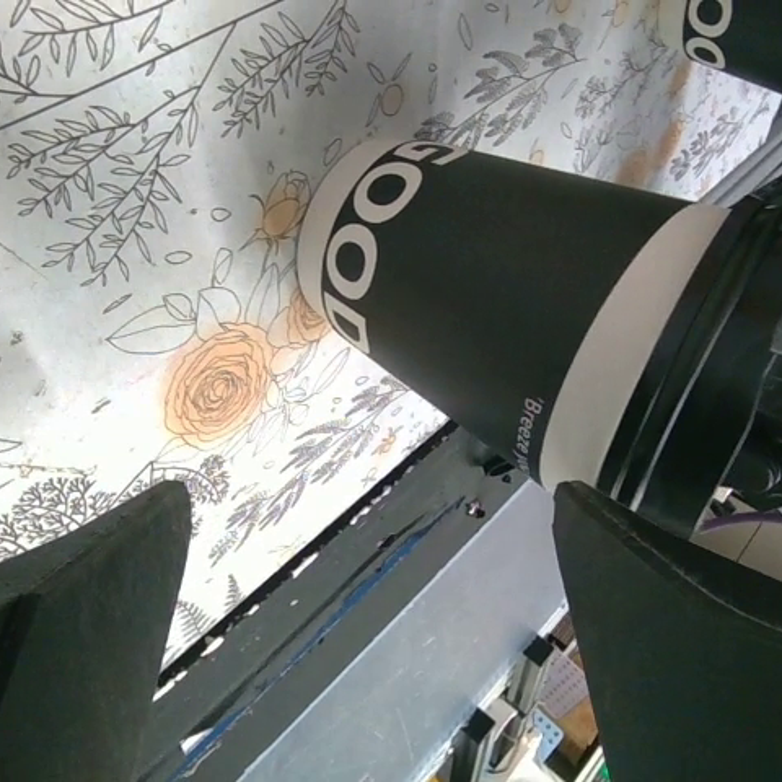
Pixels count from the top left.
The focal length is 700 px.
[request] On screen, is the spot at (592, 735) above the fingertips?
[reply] No.
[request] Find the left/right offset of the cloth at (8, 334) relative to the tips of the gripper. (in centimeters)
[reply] 8 centimeters to the left.
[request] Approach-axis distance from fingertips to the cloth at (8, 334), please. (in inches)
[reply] 1 inch.
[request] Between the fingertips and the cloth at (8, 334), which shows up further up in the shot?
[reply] In the shot, the cloth at (8, 334) appears further up.
